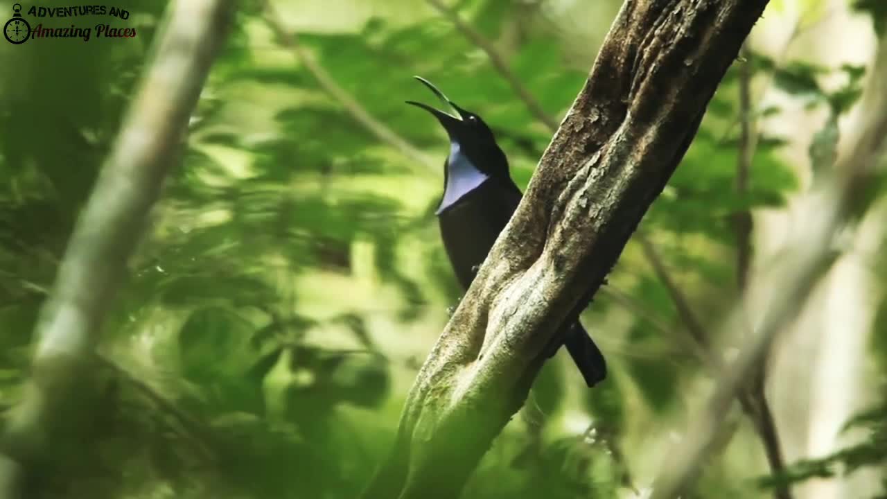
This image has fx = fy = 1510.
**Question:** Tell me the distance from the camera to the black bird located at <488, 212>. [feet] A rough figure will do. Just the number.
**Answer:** 4

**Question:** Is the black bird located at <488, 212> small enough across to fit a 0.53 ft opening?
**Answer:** yes

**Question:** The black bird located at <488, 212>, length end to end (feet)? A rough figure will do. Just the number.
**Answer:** 1

